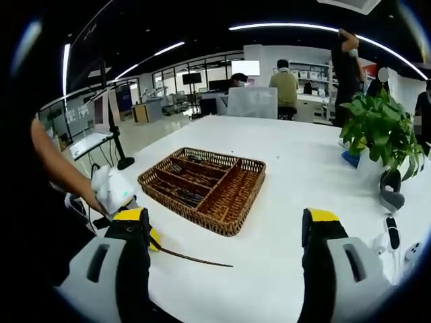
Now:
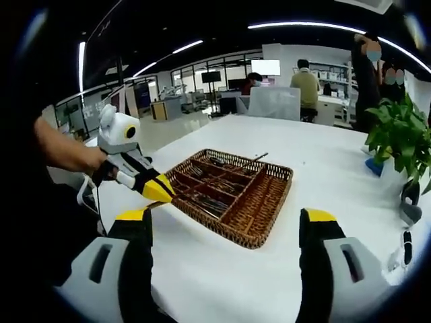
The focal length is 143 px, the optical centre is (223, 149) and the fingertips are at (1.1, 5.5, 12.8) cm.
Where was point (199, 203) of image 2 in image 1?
[178, 197]
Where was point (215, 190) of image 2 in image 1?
[192, 183]
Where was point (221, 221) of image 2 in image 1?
[198, 210]
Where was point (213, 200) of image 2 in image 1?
[191, 194]
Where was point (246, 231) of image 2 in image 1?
[222, 220]
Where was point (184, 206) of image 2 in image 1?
[165, 200]
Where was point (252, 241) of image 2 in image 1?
[227, 228]
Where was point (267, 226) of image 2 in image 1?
[240, 214]
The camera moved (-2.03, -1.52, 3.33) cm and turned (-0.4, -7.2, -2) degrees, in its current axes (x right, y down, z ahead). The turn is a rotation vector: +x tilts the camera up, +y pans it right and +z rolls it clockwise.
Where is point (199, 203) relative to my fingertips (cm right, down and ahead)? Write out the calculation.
In image 1: (178, 197)
Lens distortion: small
Without the rotation = (178, 197) rotated by (0.4, 7.2, 2) degrees = (196, 193)
Disparity in y = 193 - 203 = -10 px
Pixels from centre = 193 - 149 = 44 px
Depth = (focal length * move down - pixels from centre * move ahead) / disparity = (143 * (-1.52) - 44 * 3.33) / (-10) = (-217.36 - 146.52) / (-10) = -363.88 / (-10) = 36.4 cm
Right of the camera: about -6.4 cm
Down from the camera: about 14.7 cm
Offset = (right, down, depth) - fingertips = (-6.4, 14.7, 36.4) - (1.1, 5.5, 12.8) = (-7.5, 9.2, 23.6) cm
Would the fingertips close on that exact spot? no
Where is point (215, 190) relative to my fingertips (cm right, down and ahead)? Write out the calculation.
In image 1: (192, 183)
Lens distortion: small
Without the rotation = (192, 183) rotated by (0.4, 7.2, 2) degrees = (209, 181)
Disparity in y = 181 - 190 = -9 px, too small to triangulate
Depth: about 36.0 cm
Right of the camera: about -2.1 cm
Down from the camera: about 10.5 cm
Offset = (right, down, depth) - fingertips = (-2.1, 10.5, 36.0) - (1.1, 5.5, 12.8) = (-3.2, 5.0, 23.2) cm
Would the fingertips close on that exact spot? no
